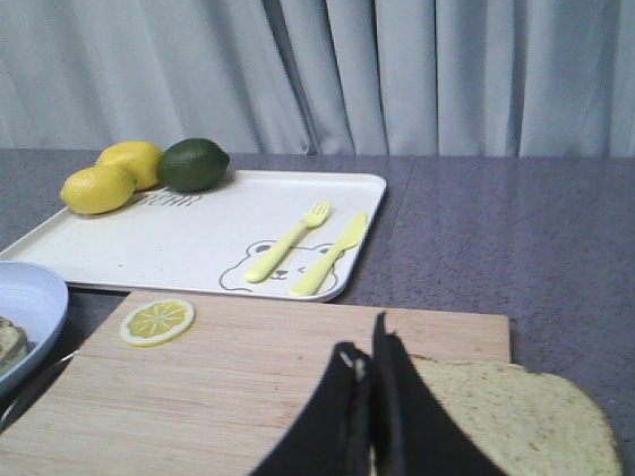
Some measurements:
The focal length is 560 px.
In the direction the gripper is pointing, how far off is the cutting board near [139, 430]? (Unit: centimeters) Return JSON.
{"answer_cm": 20}
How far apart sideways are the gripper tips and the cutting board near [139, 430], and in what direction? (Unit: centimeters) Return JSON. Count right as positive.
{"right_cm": -15}
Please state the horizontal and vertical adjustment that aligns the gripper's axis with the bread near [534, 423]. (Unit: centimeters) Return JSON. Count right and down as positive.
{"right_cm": 10, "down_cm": 15}
